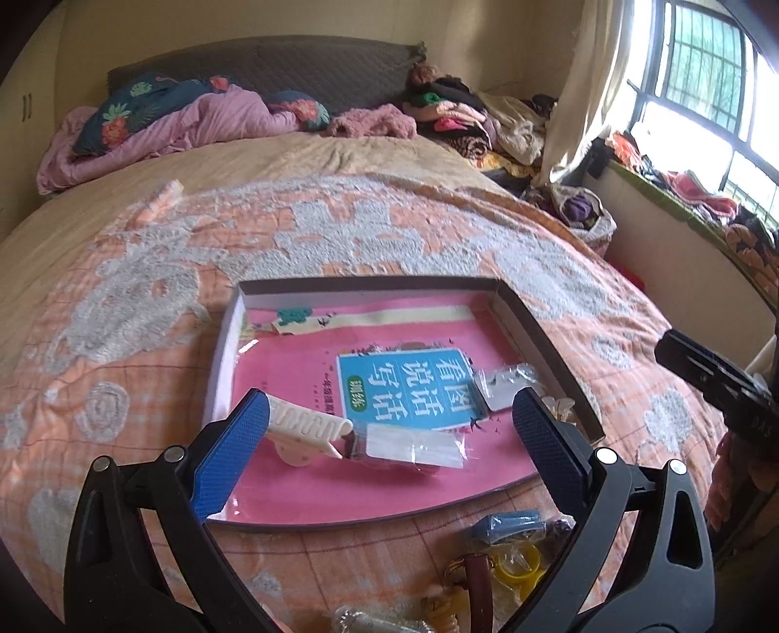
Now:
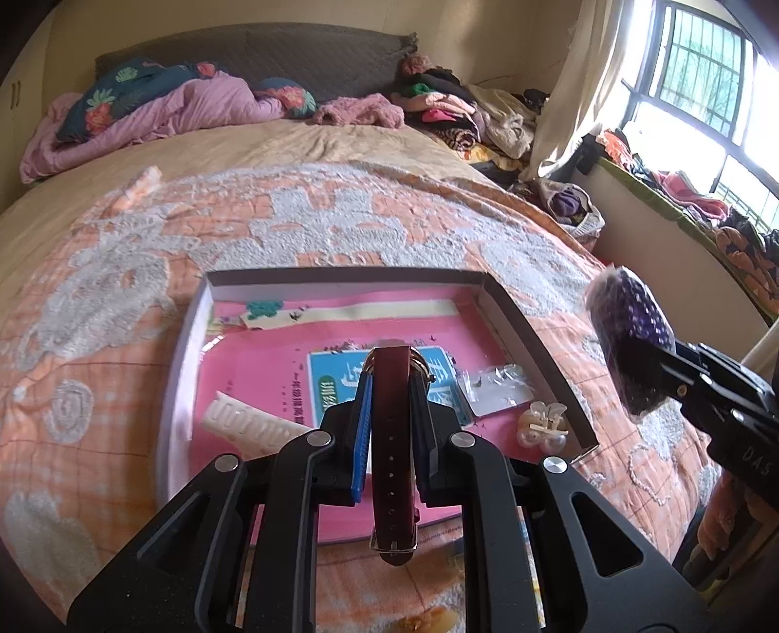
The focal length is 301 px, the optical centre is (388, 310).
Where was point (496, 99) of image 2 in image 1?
[505, 106]
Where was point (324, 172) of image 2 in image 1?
[342, 184]
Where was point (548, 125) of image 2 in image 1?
[557, 130]
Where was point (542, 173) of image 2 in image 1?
[553, 179]
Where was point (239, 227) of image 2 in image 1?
[264, 239]
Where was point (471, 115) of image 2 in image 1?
[482, 123]
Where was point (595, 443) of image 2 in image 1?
[602, 436]
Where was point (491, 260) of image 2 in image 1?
[504, 267]
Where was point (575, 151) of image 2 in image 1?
[585, 155]
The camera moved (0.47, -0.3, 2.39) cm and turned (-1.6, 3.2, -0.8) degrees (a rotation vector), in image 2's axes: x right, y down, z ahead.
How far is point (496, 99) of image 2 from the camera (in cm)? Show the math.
In image 1: (505, 106)
Lens distortion: too large to triangulate
Depth: about 139.6 cm
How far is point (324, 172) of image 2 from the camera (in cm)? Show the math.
In image 1: (342, 184)
Lens distortion: too large to triangulate
Depth: about 57.6 cm
